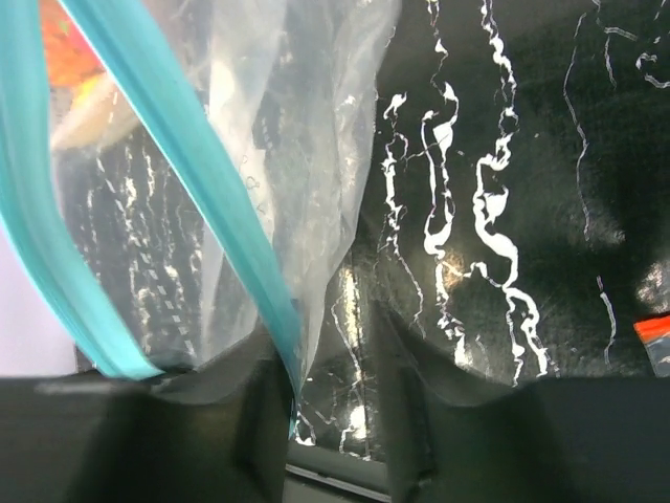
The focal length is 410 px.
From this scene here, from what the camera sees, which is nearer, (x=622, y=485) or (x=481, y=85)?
(x=622, y=485)

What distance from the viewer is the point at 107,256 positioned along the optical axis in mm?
601

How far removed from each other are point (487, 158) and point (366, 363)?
0.185m

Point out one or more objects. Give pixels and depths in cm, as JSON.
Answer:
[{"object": "red-orange scrap", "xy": [654, 333], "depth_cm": 22.3}]

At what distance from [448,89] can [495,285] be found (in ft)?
0.460

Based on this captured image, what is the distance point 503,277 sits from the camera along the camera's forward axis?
0.895ft

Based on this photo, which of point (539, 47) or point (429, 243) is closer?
point (539, 47)

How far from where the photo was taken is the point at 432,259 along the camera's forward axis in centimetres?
30.2

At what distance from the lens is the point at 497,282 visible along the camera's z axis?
275mm

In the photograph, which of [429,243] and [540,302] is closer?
[540,302]

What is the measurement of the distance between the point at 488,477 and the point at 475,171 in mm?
266

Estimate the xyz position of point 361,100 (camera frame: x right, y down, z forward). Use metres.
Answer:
(0.018, -0.125, 0.327)

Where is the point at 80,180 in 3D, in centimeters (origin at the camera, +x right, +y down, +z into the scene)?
(-41.0, -11.9, 64.2)

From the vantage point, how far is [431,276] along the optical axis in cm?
30.3

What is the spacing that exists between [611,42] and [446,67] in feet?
0.322

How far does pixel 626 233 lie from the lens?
0.231 metres

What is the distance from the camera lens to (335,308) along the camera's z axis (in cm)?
35.7

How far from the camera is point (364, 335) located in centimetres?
34.2
